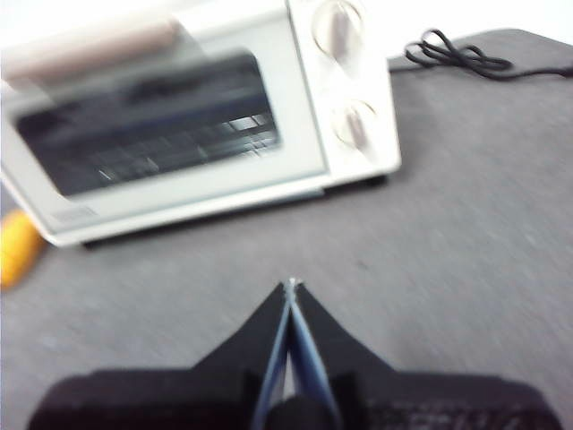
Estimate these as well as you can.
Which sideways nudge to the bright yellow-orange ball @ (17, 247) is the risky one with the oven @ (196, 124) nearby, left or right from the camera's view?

right

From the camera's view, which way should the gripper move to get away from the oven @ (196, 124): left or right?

right

